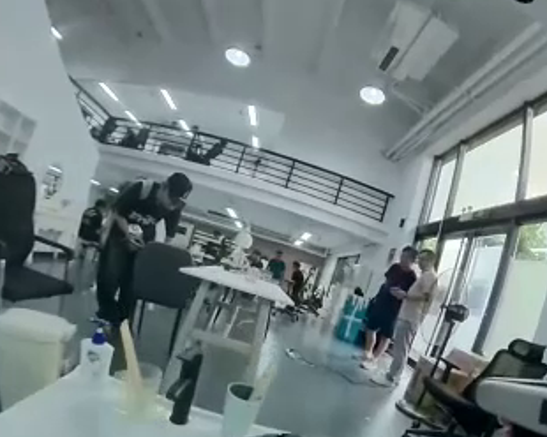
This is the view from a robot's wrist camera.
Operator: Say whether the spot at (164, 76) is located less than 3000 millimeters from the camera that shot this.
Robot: No
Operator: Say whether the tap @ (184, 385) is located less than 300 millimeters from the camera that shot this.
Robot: No
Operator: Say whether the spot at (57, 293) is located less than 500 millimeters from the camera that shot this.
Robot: No
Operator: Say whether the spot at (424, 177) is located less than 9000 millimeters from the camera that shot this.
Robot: Yes
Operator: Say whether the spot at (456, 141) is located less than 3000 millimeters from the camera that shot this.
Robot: No
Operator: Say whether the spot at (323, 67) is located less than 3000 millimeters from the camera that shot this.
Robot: No
